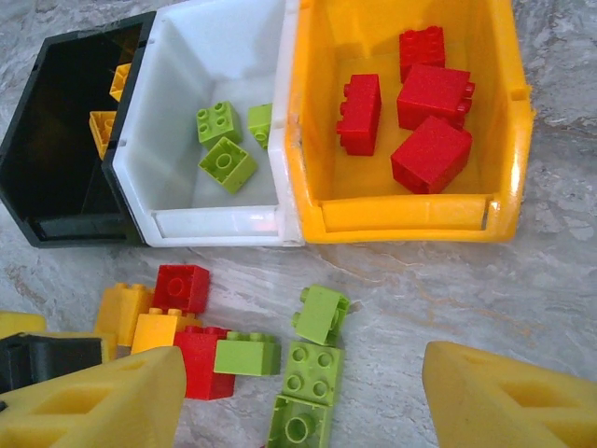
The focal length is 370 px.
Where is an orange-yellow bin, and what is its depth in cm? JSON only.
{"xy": [401, 213], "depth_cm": 20.7}
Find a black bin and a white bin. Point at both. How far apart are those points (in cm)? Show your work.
Black bin: pixel (47, 150), depth: about 31.1 cm
White bin: pixel (187, 65), depth: about 30.4 cm
Gap in the image plane: about 14.2 cm
Depth gap = 31.1 - 30.4 = 0.7 cm
Straight-line distance = sqrt(gap in the image plane^2 + depth gap^2) = sqrt(14.2^2 + 0.7^2) = 14.2 cm
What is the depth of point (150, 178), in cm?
25.8
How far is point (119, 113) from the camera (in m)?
0.254
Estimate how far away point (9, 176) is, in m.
0.282
